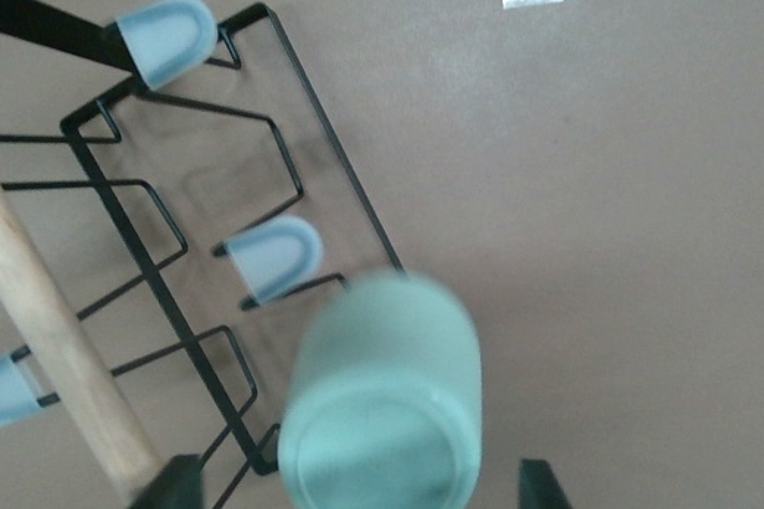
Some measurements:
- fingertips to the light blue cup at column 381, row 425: 1.4 cm
